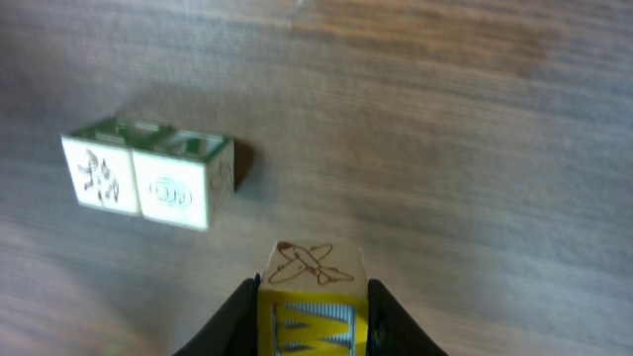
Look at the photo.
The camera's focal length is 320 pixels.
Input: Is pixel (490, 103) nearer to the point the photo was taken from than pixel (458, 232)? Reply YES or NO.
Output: YES
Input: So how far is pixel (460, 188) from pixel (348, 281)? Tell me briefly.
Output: Straight line: 8 cm.
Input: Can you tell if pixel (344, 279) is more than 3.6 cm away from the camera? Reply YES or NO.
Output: YES
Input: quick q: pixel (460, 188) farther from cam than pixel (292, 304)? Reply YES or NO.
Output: YES
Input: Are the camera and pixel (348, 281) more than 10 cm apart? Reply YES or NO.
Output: NO
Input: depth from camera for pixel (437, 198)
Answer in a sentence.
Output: It's roughly 14 cm from the lens.
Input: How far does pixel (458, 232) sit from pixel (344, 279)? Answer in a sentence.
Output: I get 8 cm.
